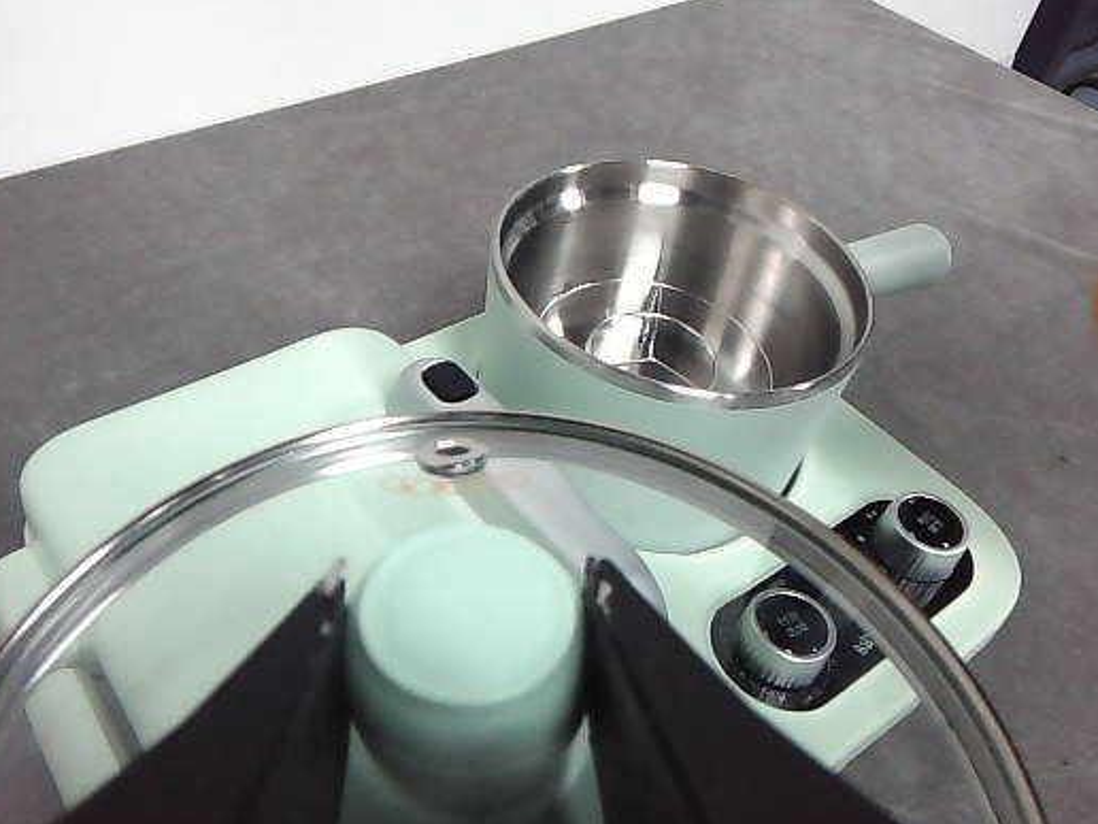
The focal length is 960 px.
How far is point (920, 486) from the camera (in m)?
0.44
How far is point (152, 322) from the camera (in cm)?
55.0
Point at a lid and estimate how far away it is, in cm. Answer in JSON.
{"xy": [411, 580], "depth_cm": 11.0}
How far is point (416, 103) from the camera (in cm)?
75.6
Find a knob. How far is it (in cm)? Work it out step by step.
Position in the image: (788, 635)
Edges: (769, 685), (800, 592)
Apparent span = √((800 − 769)² + (685 − 592)²) = 98 px
Actual span ≈ 3.6 cm
Distance = focal length × actual span / apparent span = 960 × 3.6 / 98 = 35.3 cm
